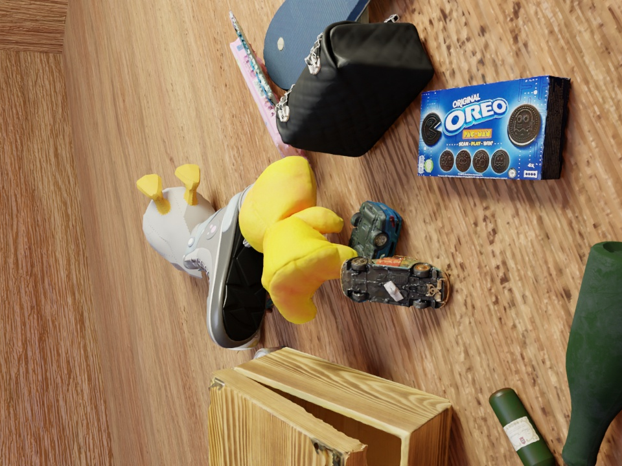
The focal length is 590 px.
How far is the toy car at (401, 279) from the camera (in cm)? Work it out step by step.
Endpoints: (340, 275), (449, 286)
True span ≈ 11.4 cm
Span in pixels = √((449 − 340)² + (286 − 275)²) = 110 px
Depth = focal length × true span ÷ span in pixels = 590 × 11.4 ÷ 110 = 61.1 cm
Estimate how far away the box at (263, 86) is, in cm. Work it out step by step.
Endpoints: (228, 11), (298, 156)
True span ≈ 21.9 cm
Span in pixels = √((298 − 228)² + (156 − 11)²) = 161 px
Depth = focal length × true span ÷ span in pixels = 590 × 21.9 ÷ 161 = 80.3 cm
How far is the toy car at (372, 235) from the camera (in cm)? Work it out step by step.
Endpoints: (367, 200), (367, 261)
True span ≈ 6.8 cm
Span in pixels = 261 − 200 = 61 px
Depth = focal length × true span ÷ span in pixels = 590 × 6.8 ÷ 61 = 65.8 cm
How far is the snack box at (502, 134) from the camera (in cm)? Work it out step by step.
Endpoints: (419, 127), (565, 127)
True span ≈ 12.8 cm
Span in pixels = 565 − 419 = 146 px
Depth = focal length × true span ÷ span in pixels = 590 × 12.8 ÷ 146 = 51.7 cm
